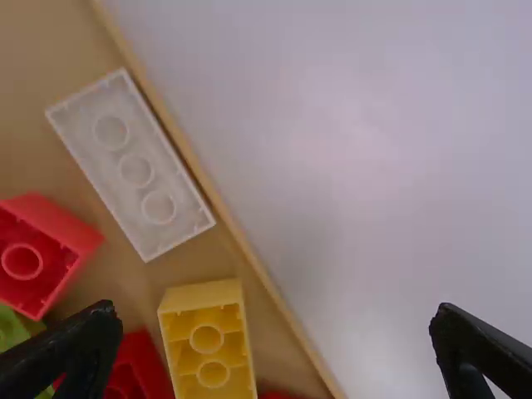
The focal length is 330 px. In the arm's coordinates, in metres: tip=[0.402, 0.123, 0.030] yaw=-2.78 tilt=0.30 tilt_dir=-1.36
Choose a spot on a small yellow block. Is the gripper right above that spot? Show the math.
Small yellow block: at (202, 316)
Going straight down, the gripper lands at: (269, 260)
Error right in the picture: about -0.027 m
Error up in the picture: about -0.014 m
Picture right, in the arm's axes = (cos(yaw), sin(yaw)) = (cos(-2.78), sin(-2.78)) = (-0.935, -0.354)
Picture up, in the arm's axes = (-sin(yaw), cos(yaw)) = (0.354, -0.935)
Move = error right * picture right + error up * picture up = -0.027 * (-0.935, -0.354) + (-0.014) * (0.354, -0.935) = (0.020, 0.023) m
New position = tip + move = (0.402, 0.123) + (0.020, 0.023) = (0.422, 0.146) m
Distance to move = sqrt(0.020^2 + 0.023^2) = 0.030 m
Lined up (within 0.02 m)? 0.030 >= 0.02, so no
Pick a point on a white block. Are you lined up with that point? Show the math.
White block: at (105, 125)
Going straight down, the gripper lands at: (269, 260)
Error right in the picture: about -0.059 m
Error up in the picture: about 0.059 m
Picture right, in the arm's axes = (cos(yaw), sin(yaw)) = (cos(-2.78), sin(-2.78)) = (-0.935, -0.354)
Picture up, in the arm's axes = (-sin(yaw), cos(yaw)) = (0.354, -0.935)
Move = error right * picture right + error up * picture up = -0.059 * (-0.935, -0.354) + 0.059 * (0.354, -0.935) = (0.076, -0.034) m
New position = tip + move = (0.402, 0.123) + (0.076, -0.034) = (0.478, 0.089) m
Distance to move = sqrt(0.076^2 + (-0.034)^2) = 0.083 m
Lined up (within 0.02 m)? 0.083 >= 0.02, so no
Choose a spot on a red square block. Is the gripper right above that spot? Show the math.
Red square block: at (45, 243)
Going straight down, the gripper lands at: (269, 260)
Error right in the picture: about -0.080 m
Error up in the picture: about 0.017 m
Picture right, in the arm's axes = (cos(yaw), sin(yaw)) = (cos(-2.78), sin(-2.78)) = (-0.935, -0.354)
Picture up, in the arm's axes = (-sin(yaw), cos(yaw)) = (0.354, -0.935)
Move = error right * picture right + error up * picture up = -0.080 * (-0.935, -0.354) + 0.017 * (0.354, -0.935) = (0.081, 0.012) m
New position = tip + move = (0.402, 0.123) + (0.081, 0.012) = (0.483, 0.135) m
Distance to move = sqrt(0.081^2 + 0.012^2) = 0.082 m
Lined up (within 0.02 m)? 0.082 >= 0.02, so no
